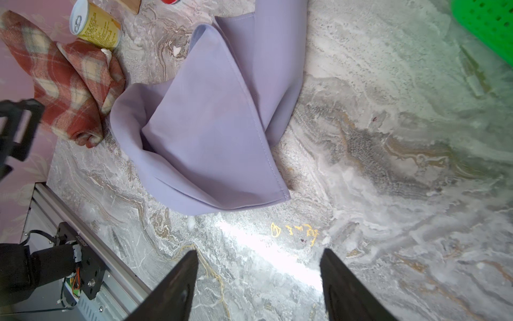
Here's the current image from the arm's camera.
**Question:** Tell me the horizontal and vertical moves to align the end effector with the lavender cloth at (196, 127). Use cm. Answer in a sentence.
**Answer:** Pointing the fingers straight at the lavender cloth calls for a shift of 8.0 centimetres to the left and 1.5 centimetres up.

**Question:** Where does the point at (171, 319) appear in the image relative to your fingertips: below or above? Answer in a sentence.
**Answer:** The point at (171, 319) appears below the fingertips in the image.

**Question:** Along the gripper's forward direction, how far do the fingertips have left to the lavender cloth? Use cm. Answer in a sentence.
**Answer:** The fingertips would draw level with the lavender cloth after a forward move of 16.3 centimetres.

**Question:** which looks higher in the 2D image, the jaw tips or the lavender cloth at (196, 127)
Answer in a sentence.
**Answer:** The lavender cloth at (196, 127) is higher in the 2D image.

